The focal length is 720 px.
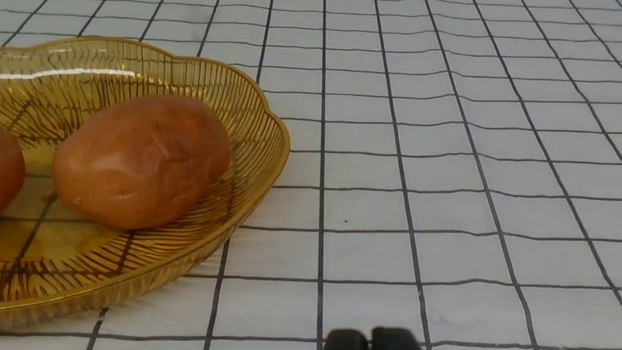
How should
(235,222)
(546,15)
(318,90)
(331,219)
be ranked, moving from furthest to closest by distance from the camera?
(546,15) → (318,90) → (331,219) → (235,222)

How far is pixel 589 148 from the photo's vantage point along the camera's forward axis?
1.495 ft

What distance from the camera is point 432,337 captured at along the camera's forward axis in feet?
1.035

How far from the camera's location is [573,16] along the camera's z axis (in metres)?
0.647

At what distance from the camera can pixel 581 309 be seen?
0.333m

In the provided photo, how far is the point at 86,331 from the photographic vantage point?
0.316 m

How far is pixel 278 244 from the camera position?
369 mm

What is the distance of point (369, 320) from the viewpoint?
32.3 centimetres

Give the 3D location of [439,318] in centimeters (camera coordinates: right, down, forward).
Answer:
(5.9, 6.6, 32.5)

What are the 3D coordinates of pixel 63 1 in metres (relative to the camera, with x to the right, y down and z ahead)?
(-0.214, -0.150, 0.643)

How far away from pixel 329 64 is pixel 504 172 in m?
0.180

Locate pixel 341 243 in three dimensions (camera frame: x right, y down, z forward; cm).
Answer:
(1.6, 3.5, 37.1)

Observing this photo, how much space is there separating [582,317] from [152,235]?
0.214m

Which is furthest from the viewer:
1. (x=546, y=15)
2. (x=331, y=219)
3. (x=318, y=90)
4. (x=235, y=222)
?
(x=546, y=15)

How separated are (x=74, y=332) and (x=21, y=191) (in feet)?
0.387

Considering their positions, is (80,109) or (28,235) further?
(80,109)

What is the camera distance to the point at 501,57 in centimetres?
57.2

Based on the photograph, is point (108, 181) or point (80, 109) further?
point (80, 109)

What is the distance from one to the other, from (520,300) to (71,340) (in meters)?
0.203

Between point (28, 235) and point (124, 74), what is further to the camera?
point (124, 74)

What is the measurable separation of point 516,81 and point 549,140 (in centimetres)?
8.7

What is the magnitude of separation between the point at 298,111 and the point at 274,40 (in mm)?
121

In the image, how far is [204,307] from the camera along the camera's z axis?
32.9cm
